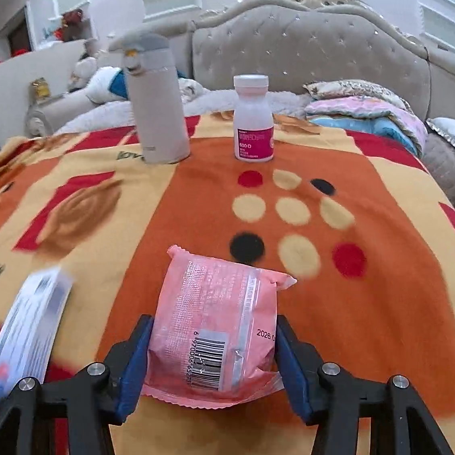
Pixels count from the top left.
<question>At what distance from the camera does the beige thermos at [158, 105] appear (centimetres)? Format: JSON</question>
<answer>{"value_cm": 24.9}</answer>
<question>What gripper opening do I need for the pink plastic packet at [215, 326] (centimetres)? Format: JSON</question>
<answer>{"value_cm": 5.4}</answer>
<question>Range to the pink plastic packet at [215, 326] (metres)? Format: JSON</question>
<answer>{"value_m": 0.101}</answer>
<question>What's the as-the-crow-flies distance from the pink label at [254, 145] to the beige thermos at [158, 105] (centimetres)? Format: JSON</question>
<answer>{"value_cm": 12.3}</answer>
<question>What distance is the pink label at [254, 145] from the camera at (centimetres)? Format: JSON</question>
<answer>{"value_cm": 26.6}</answer>
